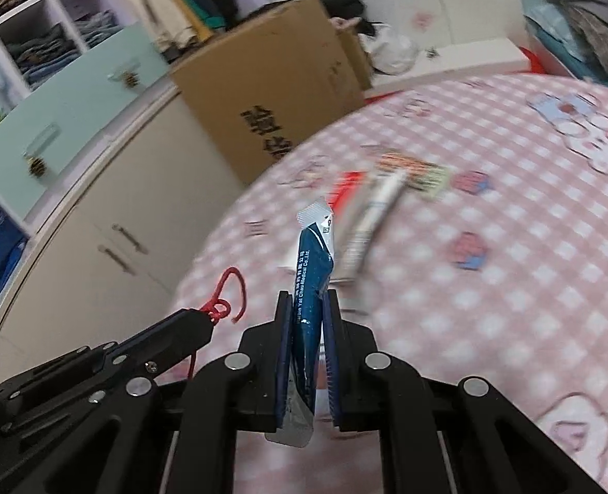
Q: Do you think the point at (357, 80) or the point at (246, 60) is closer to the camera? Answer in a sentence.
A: From the camera's viewpoint, the closer of the point at (357, 80) and the point at (246, 60) is the point at (246, 60).
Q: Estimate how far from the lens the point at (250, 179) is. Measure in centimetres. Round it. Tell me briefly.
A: The depth of the point at (250, 179) is 112 cm.
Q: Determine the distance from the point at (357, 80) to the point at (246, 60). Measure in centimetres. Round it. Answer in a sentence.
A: As the crow flies, the point at (357, 80) to the point at (246, 60) is 52 cm.
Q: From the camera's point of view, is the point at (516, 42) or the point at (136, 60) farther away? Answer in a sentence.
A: Between the point at (136, 60) and the point at (516, 42), the more distant from the lens is the point at (516, 42).
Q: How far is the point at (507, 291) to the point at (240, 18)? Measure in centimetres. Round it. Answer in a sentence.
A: Measured in 3D, the distance from the point at (507, 291) to the point at (240, 18) is 146 cm.
